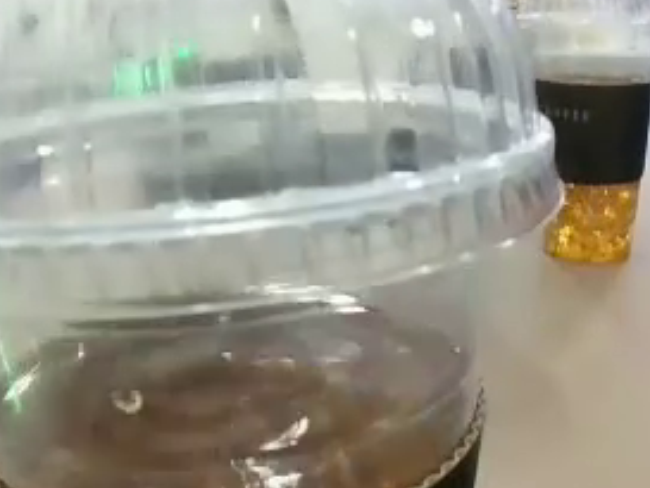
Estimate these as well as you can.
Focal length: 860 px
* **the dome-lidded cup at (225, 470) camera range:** 9 centimetres.
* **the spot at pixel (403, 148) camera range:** 9 centimetres.
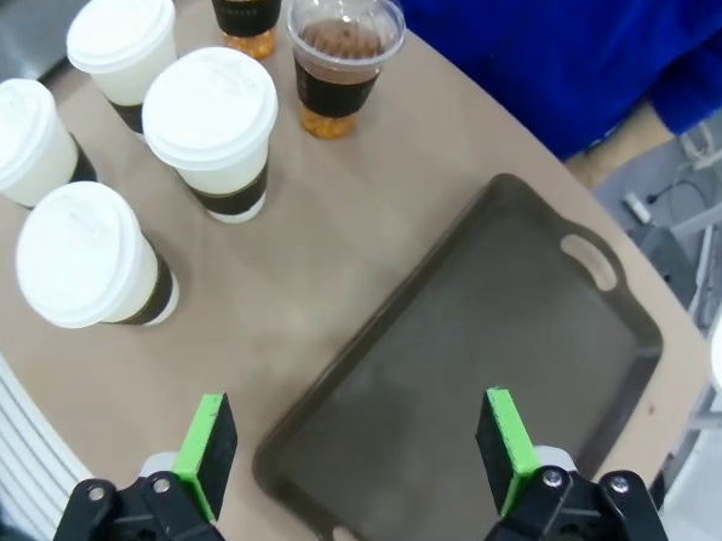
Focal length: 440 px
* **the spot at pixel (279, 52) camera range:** 45 centimetres.
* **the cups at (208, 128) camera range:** 24 centimetres.
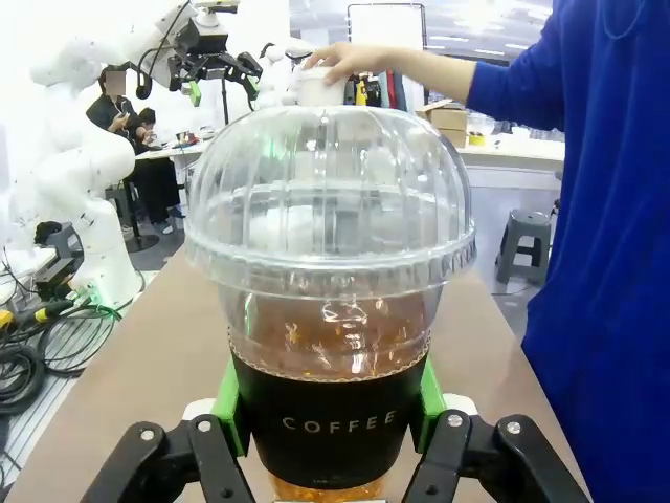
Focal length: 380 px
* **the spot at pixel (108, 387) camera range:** 41 centimetres.
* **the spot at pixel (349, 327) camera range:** 9 centimetres.
